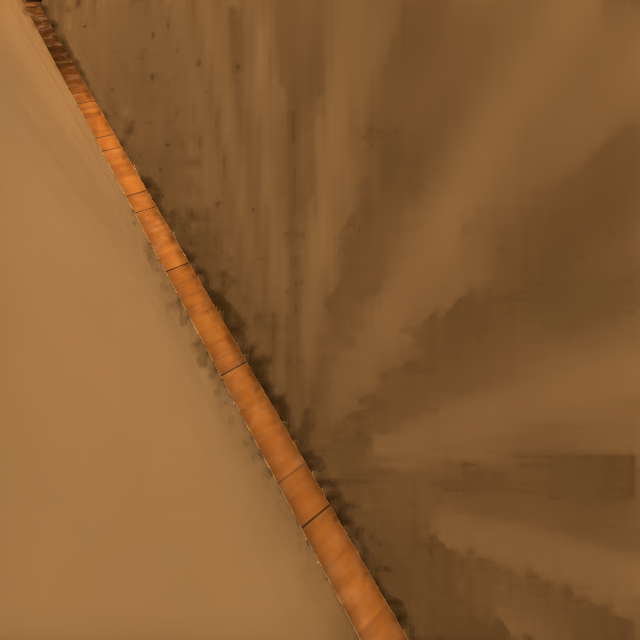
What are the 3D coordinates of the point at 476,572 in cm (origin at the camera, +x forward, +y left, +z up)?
(15.9, -8.7, -14.0)

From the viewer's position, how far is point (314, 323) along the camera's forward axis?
195mm

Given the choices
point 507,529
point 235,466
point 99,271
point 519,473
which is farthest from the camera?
point 235,466

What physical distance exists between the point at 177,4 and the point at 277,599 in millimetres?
328

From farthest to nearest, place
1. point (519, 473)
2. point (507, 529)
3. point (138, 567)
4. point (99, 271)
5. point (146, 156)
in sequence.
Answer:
point (146, 156), point (99, 271), point (507, 529), point (519, 473), point (138, 567)

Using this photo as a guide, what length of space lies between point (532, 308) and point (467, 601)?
0.788 feet

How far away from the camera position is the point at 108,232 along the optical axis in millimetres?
285

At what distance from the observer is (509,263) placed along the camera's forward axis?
0.063 m

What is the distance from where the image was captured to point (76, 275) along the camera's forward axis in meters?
0.130

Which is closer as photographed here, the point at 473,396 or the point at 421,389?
the point at 473,396

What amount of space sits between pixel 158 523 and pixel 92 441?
1.28 inches

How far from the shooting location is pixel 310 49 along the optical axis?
0.274 feet

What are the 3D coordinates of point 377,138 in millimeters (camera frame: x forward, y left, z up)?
(78, -16, 49)

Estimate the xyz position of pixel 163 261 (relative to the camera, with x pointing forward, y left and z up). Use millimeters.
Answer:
(1194, 654, 244)

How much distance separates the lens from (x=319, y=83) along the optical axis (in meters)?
0.087

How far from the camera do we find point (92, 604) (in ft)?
0.163

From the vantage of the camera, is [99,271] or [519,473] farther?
[99,271]

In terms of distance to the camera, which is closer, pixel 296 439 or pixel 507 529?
pixel 507 529

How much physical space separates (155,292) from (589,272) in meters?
0.457

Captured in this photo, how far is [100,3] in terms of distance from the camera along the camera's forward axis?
300mm

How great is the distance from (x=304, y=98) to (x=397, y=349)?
0.097 metres

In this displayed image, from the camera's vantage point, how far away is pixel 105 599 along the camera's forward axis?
53 mm

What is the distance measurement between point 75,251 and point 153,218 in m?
1.386
